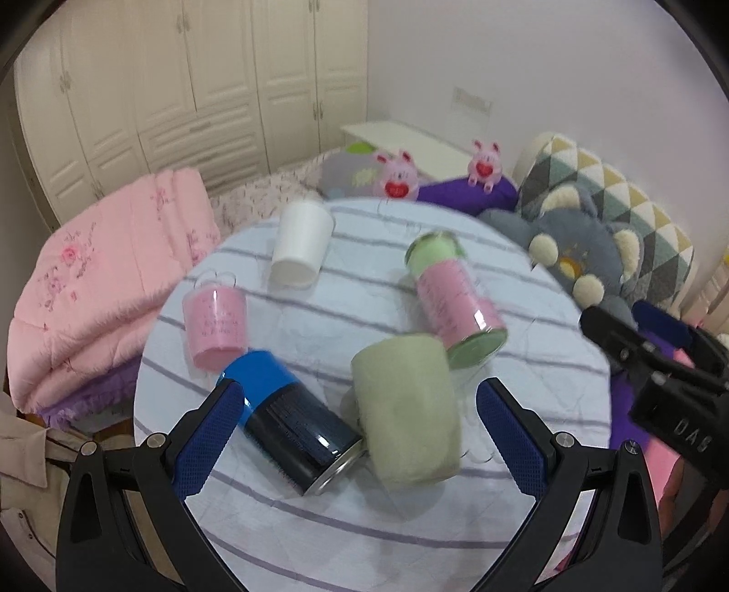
How far away from the viewer does the pink-and-green cup at x=456, y=296 sit? (in centimetres) 23.9 cm
Find how much deeper the white cup at x=301, y=244 is than pixel x=521, y=449 in this image. (in centimetres) 22.2 cm
Checking: how far is the round striped table at x=374, y=533 from my camera right now? (in centimetres) 16.0 cm
